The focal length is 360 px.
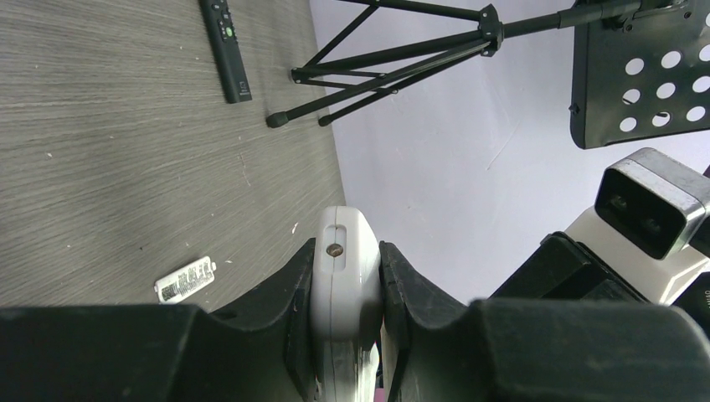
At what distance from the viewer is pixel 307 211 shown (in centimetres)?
57.6

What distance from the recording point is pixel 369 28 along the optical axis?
71.5 cm

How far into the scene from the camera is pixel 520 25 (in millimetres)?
470

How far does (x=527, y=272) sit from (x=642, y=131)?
512mm

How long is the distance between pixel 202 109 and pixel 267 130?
130 mm

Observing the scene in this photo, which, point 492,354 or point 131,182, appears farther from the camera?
point 131,182

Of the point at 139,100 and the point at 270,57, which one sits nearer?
the point at 139,100

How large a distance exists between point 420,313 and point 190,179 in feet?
0.961

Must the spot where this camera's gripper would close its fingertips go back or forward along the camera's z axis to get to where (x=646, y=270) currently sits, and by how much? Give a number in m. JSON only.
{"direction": "forward", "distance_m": 0.030}

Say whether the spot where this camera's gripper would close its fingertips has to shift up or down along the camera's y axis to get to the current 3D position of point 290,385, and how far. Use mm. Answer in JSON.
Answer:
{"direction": "down", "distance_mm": 19}

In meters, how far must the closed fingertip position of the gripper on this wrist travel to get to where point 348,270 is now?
0.047

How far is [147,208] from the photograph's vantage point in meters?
0.267

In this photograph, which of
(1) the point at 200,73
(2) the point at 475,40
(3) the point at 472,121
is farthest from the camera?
(3) the point at 472,121

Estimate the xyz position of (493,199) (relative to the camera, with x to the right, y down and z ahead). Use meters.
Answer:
(0.297, -0.004, 0.773)

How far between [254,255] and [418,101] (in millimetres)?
492

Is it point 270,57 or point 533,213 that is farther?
point 533,213

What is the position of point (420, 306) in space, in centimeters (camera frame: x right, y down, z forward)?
(1.4, 2.3, 7.8)

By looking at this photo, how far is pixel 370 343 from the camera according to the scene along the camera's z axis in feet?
0.351

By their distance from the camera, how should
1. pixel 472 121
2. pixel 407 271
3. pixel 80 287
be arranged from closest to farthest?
1. pixel 407 271
2. pixel 80 287
3. pixel 472 121

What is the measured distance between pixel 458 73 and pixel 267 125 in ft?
1.417

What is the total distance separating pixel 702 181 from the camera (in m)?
0.159

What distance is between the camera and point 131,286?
9.68 inches

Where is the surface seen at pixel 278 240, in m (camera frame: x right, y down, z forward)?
(-0.099, 0.050, 0.466)

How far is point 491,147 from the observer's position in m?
0.745

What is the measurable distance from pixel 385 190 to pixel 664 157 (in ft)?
2.090

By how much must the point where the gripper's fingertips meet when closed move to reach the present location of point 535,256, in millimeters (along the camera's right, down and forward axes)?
(103, 12, 49)

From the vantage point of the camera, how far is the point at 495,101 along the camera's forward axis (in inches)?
28.37
